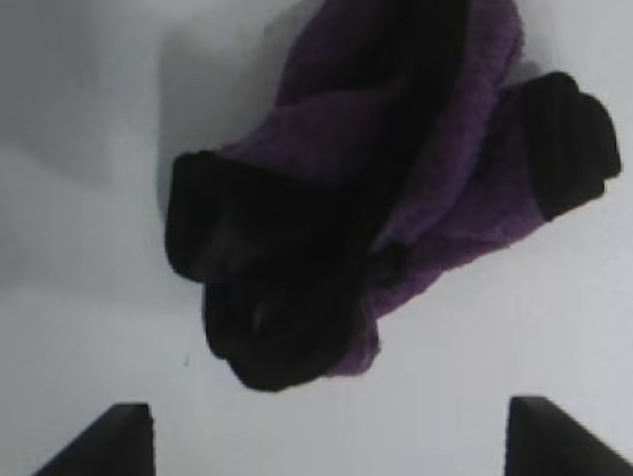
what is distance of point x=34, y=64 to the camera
7.8 inches.

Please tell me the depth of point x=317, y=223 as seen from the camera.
6.6 inches.

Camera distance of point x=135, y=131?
7.9 inches.

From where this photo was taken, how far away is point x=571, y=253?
8.0 inches.

